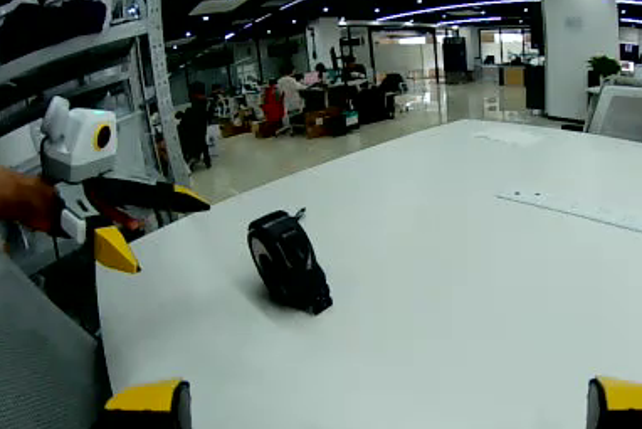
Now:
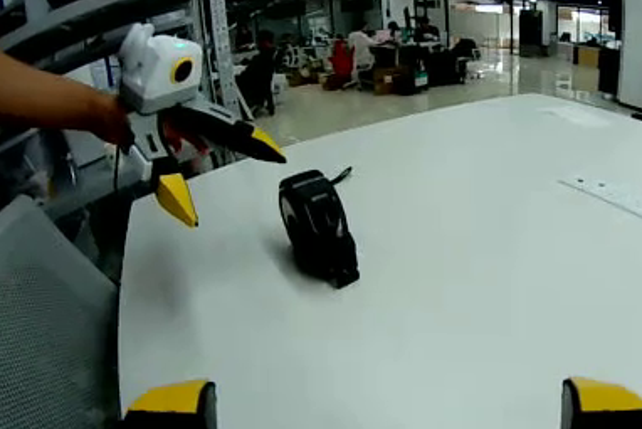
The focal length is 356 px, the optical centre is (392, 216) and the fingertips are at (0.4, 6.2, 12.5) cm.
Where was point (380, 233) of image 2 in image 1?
[343, 263]
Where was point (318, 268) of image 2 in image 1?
[294, 298]
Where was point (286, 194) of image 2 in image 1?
[257, 234]
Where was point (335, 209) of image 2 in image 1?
[304, 243]
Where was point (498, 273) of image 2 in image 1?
[458, 283]
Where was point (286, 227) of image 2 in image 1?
[257, 266]
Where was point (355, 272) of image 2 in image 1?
[328, 299]
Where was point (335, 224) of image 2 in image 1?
[305, 257]
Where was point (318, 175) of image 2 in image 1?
[284, 215]
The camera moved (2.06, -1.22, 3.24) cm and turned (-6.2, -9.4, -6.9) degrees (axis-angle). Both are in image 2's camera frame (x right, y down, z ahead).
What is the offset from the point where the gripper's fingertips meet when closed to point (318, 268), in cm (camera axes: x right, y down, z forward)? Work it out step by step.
In image 1: (294, 298)
Lens distortion: too large to triangulate
Depth ≈ 31.9 cm
Right of the camera ≈ -6.8 cm
Down from the camera ≈ 4.8 cm
From the fingertips = (right, down, depth) - fingertips = (-6.8, 4.8, 31.9) - (0.4, 6.2, 12.5) = (-7.2, -1.4, 19.4) cm
Would the fingertips close on that exact spot? no
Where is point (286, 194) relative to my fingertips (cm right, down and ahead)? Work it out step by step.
In image 1: (257, 234)
Lens distortion: too large to triangulate
Depth ≈ 31.3 cm
Right of the camera ≈ -9.6 cm
Down from the camera ≈ -2.0 cm
From the fingertips = (right, down, depth) - fingertips = (-9.6, -2.0, 31.3) - (0.4, 6.2, 12.5) = (-10.0, -8.2, 18.8) cm
Would the fingertips close on that exact spot? no
